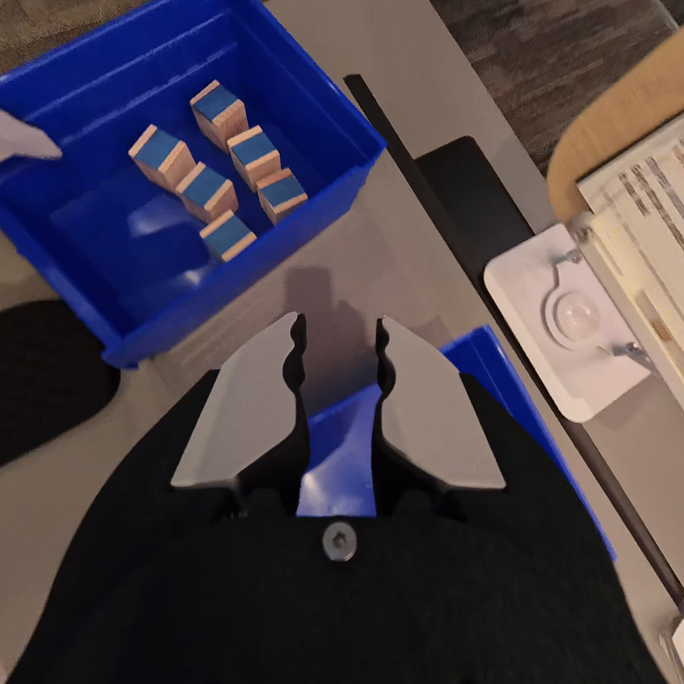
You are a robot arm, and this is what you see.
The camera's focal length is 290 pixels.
### How far off is the surface at [311, 64] from the surface at [294, 23]?
8.1 in

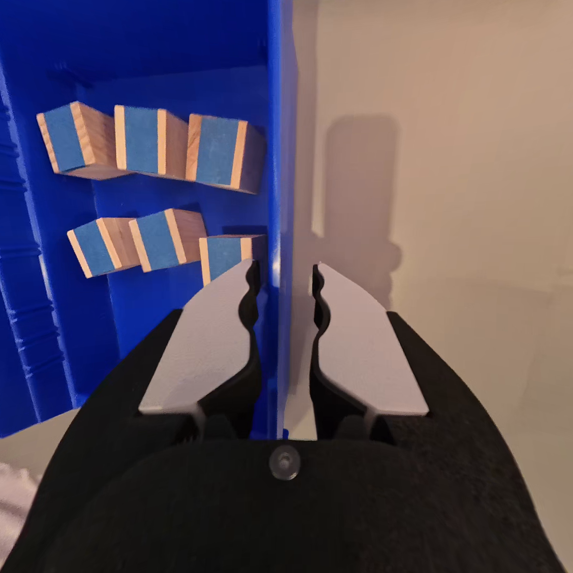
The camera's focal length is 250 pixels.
### How far off is the surface at [258, 466] from the surface at [421, 22]?
9.4 in

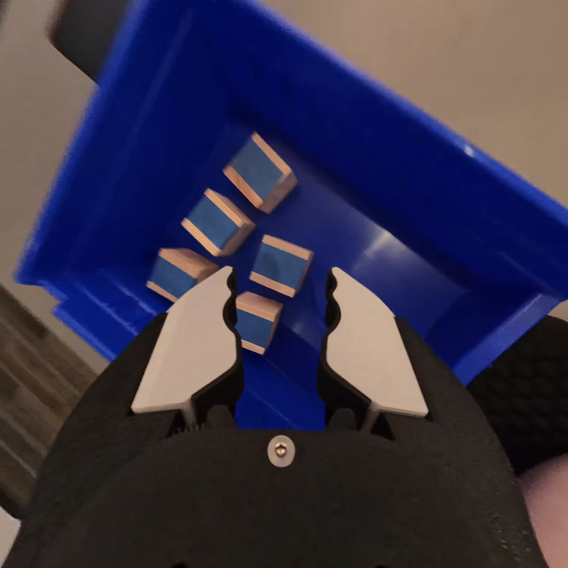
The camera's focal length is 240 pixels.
### How far off is the surface at [215, 305] from the surface at [21, 503]?
101.2 in

